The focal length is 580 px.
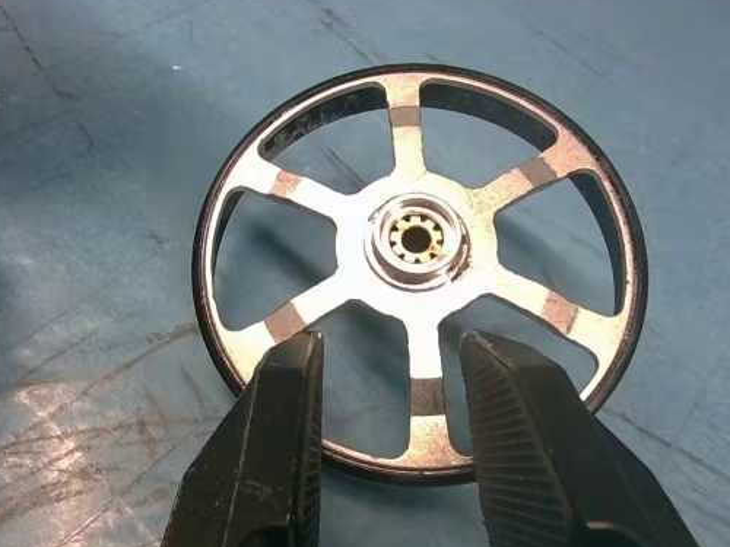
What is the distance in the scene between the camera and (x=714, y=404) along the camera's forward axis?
0.142 metres

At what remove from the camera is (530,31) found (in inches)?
8.72

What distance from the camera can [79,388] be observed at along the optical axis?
0.366ft

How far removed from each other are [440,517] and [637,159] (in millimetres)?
134

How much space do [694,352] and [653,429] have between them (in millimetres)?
28

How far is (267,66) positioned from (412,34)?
5.6cm

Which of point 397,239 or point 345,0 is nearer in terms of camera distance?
point 397,239

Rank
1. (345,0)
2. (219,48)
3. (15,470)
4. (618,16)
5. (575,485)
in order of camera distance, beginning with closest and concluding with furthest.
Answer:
(575,485), (15,470), (219,48), (345,0), (618,16)

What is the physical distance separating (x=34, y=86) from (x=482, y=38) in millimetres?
149

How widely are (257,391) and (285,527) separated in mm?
22

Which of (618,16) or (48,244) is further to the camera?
(618,16)

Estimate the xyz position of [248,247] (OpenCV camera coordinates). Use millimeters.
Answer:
(-28, -6, 139)

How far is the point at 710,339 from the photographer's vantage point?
15.3 centimetres

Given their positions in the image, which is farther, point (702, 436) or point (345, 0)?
point (345, 0)

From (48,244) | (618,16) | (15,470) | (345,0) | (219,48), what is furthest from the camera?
(618,16)

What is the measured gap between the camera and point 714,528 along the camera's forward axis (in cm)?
12.4

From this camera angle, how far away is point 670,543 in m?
0.062

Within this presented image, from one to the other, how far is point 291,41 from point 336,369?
4.66 inches

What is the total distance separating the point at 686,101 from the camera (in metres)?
0.214

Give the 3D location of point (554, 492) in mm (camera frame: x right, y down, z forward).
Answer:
(21, 24, 64)

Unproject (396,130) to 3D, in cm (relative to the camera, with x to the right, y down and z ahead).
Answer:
(0.6, -2.8, 11.6)

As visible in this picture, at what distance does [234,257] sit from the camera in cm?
13.7

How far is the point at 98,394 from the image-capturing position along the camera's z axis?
4.40 inches
